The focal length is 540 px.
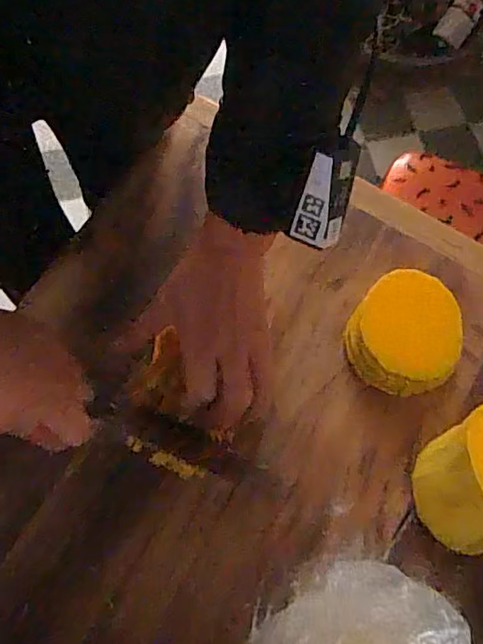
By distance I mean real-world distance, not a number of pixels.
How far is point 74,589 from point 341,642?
0.616ft

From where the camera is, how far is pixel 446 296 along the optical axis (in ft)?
1.446

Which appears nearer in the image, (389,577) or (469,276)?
(389,577)

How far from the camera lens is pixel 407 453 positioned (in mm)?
431

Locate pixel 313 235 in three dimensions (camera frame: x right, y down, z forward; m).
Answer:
(0.047, -0.057, 0.339)

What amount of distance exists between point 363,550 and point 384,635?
0.214ft

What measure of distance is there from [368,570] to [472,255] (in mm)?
267

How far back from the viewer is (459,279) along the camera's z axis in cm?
45.7

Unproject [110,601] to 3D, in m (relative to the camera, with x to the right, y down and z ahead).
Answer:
(-0.090, 0.191, 0.415)

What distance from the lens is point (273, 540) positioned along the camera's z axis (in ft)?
1.375

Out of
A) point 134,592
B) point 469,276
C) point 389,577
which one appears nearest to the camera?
point 389,577

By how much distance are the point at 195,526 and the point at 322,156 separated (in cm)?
28.1

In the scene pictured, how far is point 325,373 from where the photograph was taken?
1.461 feet

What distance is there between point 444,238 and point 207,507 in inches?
11.79

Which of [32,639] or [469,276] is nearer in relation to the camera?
[32,639]

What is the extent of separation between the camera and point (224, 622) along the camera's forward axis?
403mm

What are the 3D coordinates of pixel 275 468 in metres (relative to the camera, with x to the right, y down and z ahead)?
(0.028, 0.108, 0.431)

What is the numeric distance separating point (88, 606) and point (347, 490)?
7.86 inches

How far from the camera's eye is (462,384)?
437 millimetres

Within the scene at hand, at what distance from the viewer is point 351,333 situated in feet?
1.446

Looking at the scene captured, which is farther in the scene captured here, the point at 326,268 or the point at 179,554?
the point at 326,268

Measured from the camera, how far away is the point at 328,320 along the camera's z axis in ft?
1.492

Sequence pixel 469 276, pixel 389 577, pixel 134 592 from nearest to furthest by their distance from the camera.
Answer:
pixel 389 577, pixel 134 592, pixel 469 276
